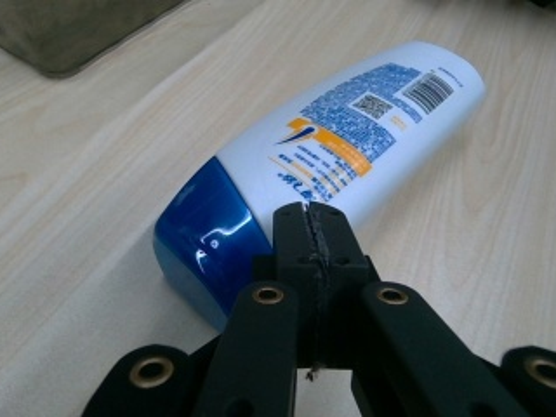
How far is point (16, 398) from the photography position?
10.7cm

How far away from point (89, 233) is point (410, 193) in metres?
0.14

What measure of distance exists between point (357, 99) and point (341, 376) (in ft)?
0.33

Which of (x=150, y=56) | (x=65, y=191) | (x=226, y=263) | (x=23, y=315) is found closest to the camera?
(x=226, y=263)

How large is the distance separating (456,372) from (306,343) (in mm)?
33

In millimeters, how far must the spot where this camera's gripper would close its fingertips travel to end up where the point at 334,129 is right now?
46

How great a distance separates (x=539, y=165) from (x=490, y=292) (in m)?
0.10

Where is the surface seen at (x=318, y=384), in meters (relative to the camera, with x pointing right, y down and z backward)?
(0.012, 0.053, -0.114)

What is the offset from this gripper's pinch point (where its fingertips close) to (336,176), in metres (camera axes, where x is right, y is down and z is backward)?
(0.012, -0.019, -0.016)

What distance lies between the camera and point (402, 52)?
178 mm

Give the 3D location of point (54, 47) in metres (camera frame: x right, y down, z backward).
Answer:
(-0.097, -0.070, -0.162)

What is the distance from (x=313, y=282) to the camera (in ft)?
0.26

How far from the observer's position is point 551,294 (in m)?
0.17

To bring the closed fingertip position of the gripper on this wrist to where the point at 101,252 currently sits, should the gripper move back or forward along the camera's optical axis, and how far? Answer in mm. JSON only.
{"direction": "forward", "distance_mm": 21}

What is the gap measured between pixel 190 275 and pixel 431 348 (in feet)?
0.23

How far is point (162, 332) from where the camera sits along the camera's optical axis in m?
0.12

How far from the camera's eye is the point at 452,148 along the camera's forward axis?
0.20 m

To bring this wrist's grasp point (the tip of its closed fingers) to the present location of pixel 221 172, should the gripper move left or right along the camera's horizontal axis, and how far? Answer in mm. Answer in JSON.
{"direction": "left", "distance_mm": 27}

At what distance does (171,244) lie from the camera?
0.11 m

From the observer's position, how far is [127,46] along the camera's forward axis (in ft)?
0.64

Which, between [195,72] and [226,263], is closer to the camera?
[226,263]

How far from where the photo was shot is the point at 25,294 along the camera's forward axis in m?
0.12

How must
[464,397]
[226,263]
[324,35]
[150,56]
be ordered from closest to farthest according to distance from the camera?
[464,397] → [226,263] → [150,56] → [324,35]

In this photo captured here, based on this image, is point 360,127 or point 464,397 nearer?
point 464,397

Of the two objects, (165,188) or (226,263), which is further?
(165,188)

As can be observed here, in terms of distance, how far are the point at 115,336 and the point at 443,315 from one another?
0.12 metres

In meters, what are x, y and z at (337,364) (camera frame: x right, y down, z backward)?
(0.013, 0.033, -0.080)
